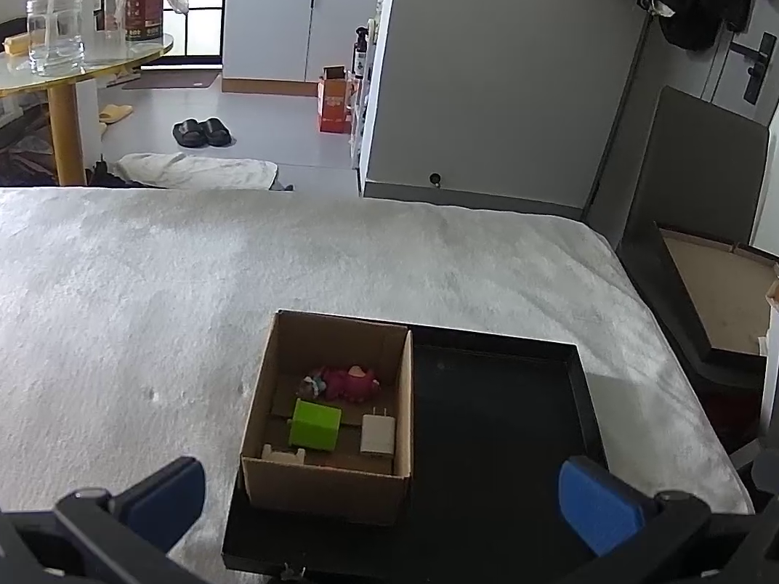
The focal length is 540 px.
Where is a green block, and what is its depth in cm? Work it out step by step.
Position in the image: (315, 424)
Edges: (289, 421), (338, 430)
Size in pixels = √((338 − 289)² + (430 − 421)²) = 50 px
True size ≈ 5.3 cm
Distance from the camera = focal length × true size ÷ size in pixels = 540 × 5.3 ÷ 50 = 57.2 cm
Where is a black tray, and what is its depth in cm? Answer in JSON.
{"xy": [501, 430], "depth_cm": 65.1}
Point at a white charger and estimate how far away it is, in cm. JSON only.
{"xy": [378, 434], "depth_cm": 59.1}
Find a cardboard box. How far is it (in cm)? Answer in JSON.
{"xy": [328, 488], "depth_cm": 48.2}
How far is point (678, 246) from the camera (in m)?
1.001
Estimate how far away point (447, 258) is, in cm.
94.7
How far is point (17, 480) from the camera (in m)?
0.490
